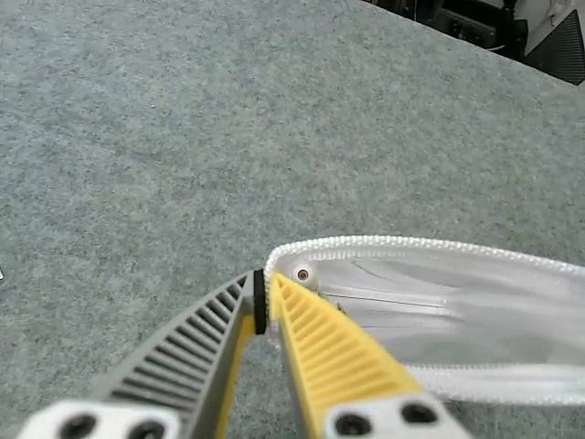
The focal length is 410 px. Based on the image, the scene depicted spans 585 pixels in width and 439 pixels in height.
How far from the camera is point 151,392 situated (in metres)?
0.08

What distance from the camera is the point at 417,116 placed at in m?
0.41

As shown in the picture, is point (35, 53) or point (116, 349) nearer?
point (116, 349)

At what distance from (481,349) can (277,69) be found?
312mm

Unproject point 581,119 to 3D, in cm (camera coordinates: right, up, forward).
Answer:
(33.1, 10.7, 46.0)

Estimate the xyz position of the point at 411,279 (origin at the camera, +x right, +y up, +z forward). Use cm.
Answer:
(5.4, -2.7, 17.6)

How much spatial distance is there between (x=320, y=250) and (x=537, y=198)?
0.34 meters

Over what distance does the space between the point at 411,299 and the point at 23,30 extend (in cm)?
38.9

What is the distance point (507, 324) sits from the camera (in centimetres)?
17.5

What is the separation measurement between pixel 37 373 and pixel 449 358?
0.25 m

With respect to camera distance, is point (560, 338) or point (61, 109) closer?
point (560, 338)

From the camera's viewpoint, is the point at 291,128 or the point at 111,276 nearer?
the point at 111,276

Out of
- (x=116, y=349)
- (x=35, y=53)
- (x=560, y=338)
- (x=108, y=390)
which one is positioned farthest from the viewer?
(x=35, y=53)

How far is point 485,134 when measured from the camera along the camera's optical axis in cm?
42.2

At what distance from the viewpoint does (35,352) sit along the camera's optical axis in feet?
0.88

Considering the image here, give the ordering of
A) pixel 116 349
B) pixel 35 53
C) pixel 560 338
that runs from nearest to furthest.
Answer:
pixel 560 338, pixel 116 349, pixel 35 53

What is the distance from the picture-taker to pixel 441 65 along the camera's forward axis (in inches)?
17.63

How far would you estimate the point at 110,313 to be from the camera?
0.942 feet

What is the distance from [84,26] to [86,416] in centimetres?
39.1

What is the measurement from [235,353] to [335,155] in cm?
28.3

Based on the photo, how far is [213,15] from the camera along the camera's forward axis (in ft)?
1.35

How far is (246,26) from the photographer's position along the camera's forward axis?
413mm

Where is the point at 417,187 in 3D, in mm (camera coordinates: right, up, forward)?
(123, 26, 380)
